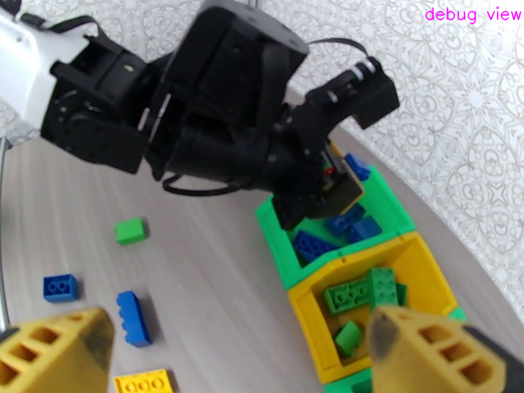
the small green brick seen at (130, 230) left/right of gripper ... left
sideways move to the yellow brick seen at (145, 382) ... left: 11.0 cm
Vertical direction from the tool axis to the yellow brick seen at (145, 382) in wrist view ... down
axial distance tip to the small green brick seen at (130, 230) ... 24.9 cm
